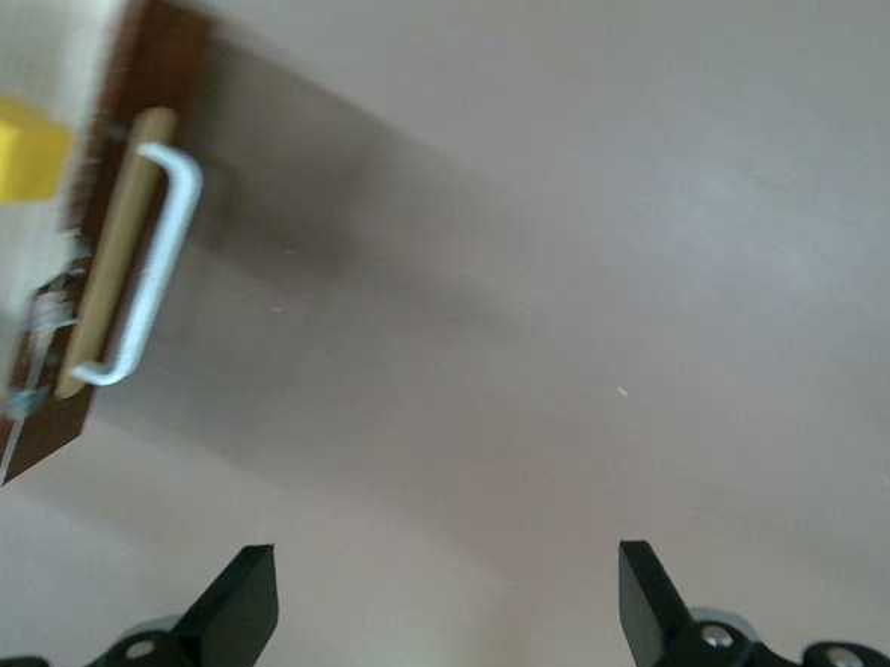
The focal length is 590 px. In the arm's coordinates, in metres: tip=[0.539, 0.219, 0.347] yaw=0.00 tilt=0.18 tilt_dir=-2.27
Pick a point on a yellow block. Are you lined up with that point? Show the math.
Yellow block: at (35, 142)
Spot straight below the gripper: (516, 308)
Error right in the picture: about -0.280 m
Error up in the picture: about 0.129 m
Picture right, in the arm's axes = (cos(yaw), sin(yaw)) = (cos(0.00), sin(0.00)) = (1.000, 0.000)
Picture up, in the arm's axes = (-sin(yaw), cos(yaw)) = (0.000, 1.000)
Move = error right * picture right + error up * picture up = -0.280 * (1.000, 0.000) + 0.129 * (0.000, 1.000) = (-0.280, 0.129) m
Goal = tip + move = (0.539, 0.219) + (-0.280, 0.129) = (0.259, 0.348) m
Length of the move = sqrt((-0.280)^2 + 0.129^2) = 0.308 m
Lined up (within 0.02 m)? 0.308 >= 0.02, so no
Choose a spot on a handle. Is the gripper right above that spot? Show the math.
Handle: at (183, 171)
Spot straight below the gripper: (516, 308)
Error right in the picture: about -0.195 m
Error up in the picture: about 0.112 m
Picture right, in the arm's axes = (cos(yaw), sin(yaw)) = (cos(0.00), sin(0.00)) = (1.000, 0.000)
Picture up, in the arm's axes = (-sin(yaw), cos(yaw)) = (0.000, 1.000)
Move = error right * picture right + error up * picture up = -0.195 * (1.000, 0.000) + 0.112 * (0.000, 1.000) = (-0.195, 0.112) m
Goal = tip + move = (0.539, 0.219) + (-0.195, 0.112) = (0.344, 0.331) m
Length of the move = sqrt((-0.195)^2 + 0.112^2) = 0.225 m
Lined up (within 0.02 m)? 0.225 >= 0.02, so no
